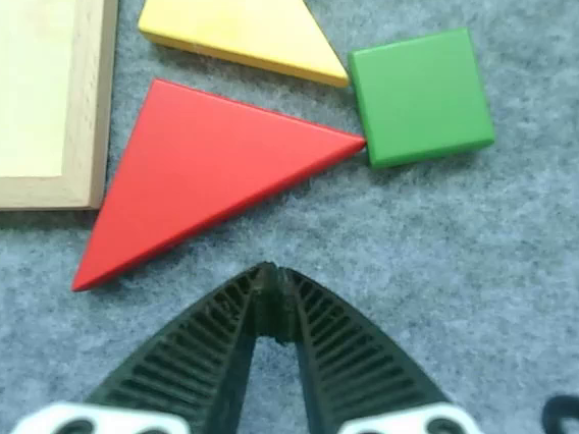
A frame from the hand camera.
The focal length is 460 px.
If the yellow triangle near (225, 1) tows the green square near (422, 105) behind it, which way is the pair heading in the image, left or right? Left
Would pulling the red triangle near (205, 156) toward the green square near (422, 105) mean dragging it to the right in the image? Yes
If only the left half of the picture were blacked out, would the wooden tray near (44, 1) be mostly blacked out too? Yes
